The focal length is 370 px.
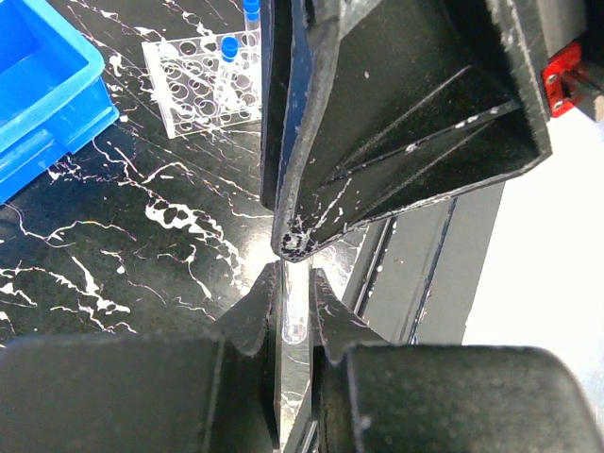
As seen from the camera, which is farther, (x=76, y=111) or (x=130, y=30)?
(x=130, y=30)

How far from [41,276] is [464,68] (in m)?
0.337

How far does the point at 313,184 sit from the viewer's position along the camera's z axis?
9.7cm

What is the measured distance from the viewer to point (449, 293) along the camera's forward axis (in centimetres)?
39.9

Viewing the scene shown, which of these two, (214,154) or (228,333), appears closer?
(228,333)

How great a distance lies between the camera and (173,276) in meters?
0.325

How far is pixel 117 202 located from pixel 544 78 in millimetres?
324

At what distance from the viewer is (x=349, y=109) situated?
3.20 inches

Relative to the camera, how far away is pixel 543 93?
0.077 metres

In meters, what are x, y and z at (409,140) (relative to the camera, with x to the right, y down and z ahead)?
(0.026, -0.022, 0.089)

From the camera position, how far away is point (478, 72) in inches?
3.09

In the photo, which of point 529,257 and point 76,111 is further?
point 529,257

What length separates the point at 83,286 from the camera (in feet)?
0.996

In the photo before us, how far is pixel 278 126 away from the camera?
0.110 metres

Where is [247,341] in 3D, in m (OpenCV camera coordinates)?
(-0.012, 0.023, 0.076)

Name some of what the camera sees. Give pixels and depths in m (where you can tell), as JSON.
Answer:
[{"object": "rack", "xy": [203, 85], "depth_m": 0.356}, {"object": "clear tube", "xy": [293, 321]}]

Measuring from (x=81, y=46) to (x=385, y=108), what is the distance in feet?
0.840
